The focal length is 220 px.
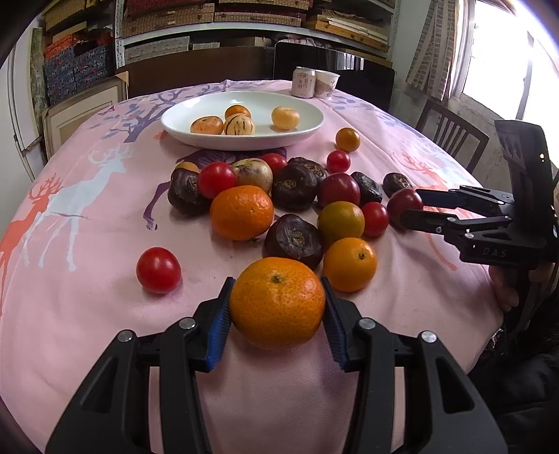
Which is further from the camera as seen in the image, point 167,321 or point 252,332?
point 167,321

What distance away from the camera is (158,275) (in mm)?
112

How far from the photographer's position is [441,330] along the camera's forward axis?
11.0cm

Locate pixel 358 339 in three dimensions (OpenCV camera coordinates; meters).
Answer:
(0.030, 0.041, 0.068)

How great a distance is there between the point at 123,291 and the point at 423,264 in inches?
9.48

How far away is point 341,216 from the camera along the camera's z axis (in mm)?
147

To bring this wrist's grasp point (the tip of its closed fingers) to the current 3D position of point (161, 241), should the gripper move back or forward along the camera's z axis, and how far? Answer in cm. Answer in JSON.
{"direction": "forward", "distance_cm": 2.5}

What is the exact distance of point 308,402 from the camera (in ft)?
0.272

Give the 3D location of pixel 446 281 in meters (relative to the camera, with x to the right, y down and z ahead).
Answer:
(0.151, 0.046, 0.142)

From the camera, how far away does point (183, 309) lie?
0.121 meters

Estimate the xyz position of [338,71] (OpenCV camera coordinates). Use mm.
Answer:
(400, -1031, 1072)

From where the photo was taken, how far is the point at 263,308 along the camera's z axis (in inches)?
3.30

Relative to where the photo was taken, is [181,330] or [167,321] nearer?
[181,330]

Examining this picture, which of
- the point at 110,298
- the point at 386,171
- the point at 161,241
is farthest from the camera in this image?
the point at 386,171

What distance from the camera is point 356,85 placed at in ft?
3.832

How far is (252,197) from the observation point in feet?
0.468

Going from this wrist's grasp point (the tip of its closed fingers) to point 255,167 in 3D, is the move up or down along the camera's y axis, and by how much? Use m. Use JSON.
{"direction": "up", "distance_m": 0.087}

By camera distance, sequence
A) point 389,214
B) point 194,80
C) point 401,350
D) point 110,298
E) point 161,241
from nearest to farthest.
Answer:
point 401,350
point 110,298
point 161,241
point 389,214
point 194,80

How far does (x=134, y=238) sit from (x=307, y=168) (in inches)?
6.47

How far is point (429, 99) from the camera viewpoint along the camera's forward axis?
3.377ft

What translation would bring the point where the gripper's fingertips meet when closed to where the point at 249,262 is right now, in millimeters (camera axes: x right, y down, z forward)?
(-19, -12, 21)

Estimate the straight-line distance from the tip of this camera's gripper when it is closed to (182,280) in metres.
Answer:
0.065

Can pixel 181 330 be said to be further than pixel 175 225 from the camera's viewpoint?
No

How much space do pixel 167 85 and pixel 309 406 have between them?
54.09 inches

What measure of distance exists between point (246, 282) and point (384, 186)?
0.695 ft

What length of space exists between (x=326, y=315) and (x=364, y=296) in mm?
49

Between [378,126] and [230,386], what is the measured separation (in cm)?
49.5
